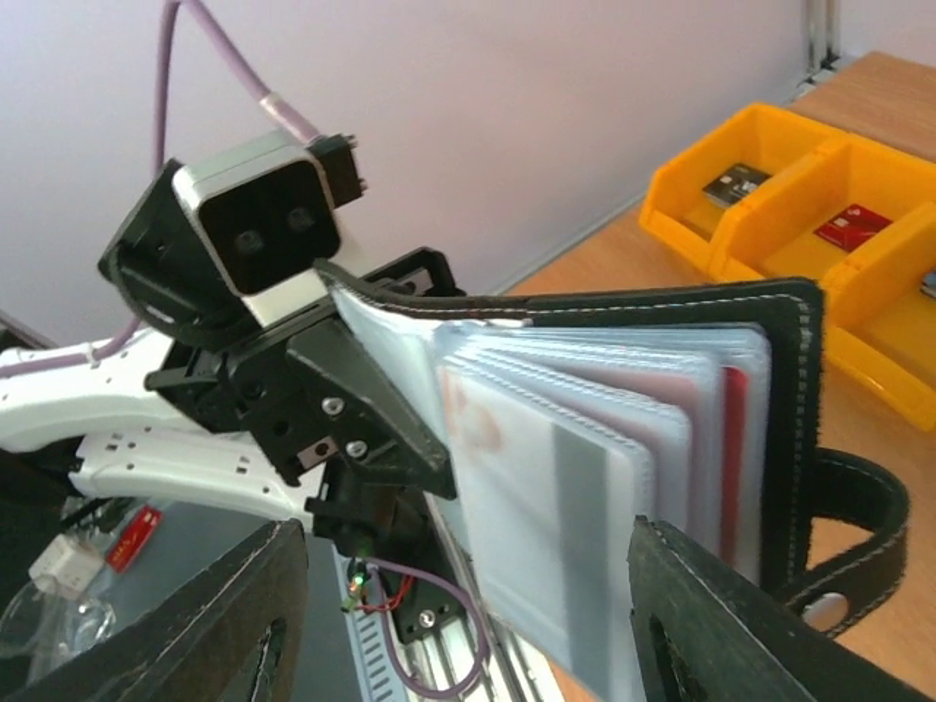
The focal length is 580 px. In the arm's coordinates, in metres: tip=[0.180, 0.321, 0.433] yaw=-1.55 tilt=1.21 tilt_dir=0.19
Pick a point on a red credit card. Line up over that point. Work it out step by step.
Red credit card: at (734, 419)
Going straight down, the gripper lands at: (576, 643)
Error right in the image ≈ 0.048 m
Error up in the image ≈ 0.027 m
Image right, in the arm's axes = (cos(yaw), sin(yaw)) = (cos(-1.55), sin(-1.55)) = (0.021, -1.000)
Image up, in the arm's axes = (-sin(yaw), cos(yaw)) = (1.000, 0.021)
Move = error right * image right + error up * image up = 0.048 * (0.021, -1.000) + 0.027 * (1.000, 0.021) = (0.028, -0.047) m
New position = tip + move = (0.180, 0.321) + (0.028, -0.047) = (0.208, 0.274) m
Distance to move = sqrt(0.028^2 + (-0.047)^2) = 0.055 m
Already lined up (within 0.02 m)? 0.055 >= 0.02, so no
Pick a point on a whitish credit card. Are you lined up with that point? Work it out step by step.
Whitish credit card: at (505, 483)
Going straight down, the gripper lands at: (576, 643)
Error right in the image ≈ -0.004 m
Error up in the image ≈ 0.028 m
Image right, in the arm's axes = (cos(yaw), sin(yaw)) = (cos(-1.55), sin(-1.55)) = (0.021, -1.000)
Image up, in the arm's axes = (-sin(yaw), cos(yaw)) = (1.000, 0.021)
Move = error right * image right + error up * image up = -0.004 * (0.021, -1.000) + 0.028 * (1.000, 0.021) = (0.028, 0.005) m
New position = tip + move = (0.180, 0.321) + (0.028, 0.005) = (0.208, 0.326) m
Distance to move = sqrt(0.028^2 + 0.005^2) = 0.028 m
Lined up (within 0.02 m)? 0.028 >= 0.02, so no
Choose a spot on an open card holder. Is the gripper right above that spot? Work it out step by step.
Open card holder: at (790, 380)
Going straight down, the gripper lands at: (576, 643)
Error right in the image ≈ 0.061 m
Error up in the image ≈ 0.035 m
Image right, in the arm's axes = (cos(yaw), sin(yaw)) = (cos(-1.55), sin(-1.55)) = (0.021, -1.000)
Image up, in the arm's axes = (-sin(yaw), cos(yaw)) = (1.000, 0.021)
Move = error right * image right + error up * image up = 0.061 * (0.021, -1.000) + 0.035 * (1.000, 0.021) = (0.036, -0.060) m
New position = tip + move = (0.180, 0.321) + (0.036, -0.060) = (0.216, 0.261) m
Distance to move = sqrt(0.036^2 + (-0.060)^2) = 0.070 m
Lined up (within 0.02 m)? 0.070 >= 0.02, so no
